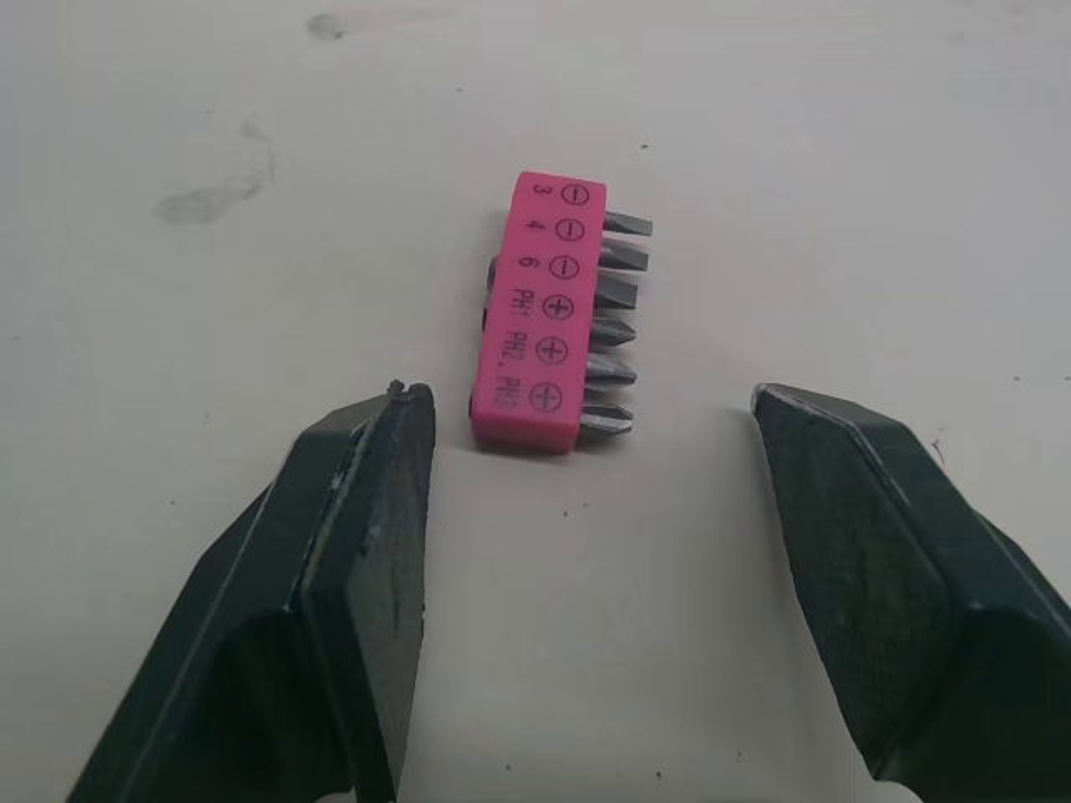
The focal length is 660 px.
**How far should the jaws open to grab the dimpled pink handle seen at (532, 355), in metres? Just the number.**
0.015

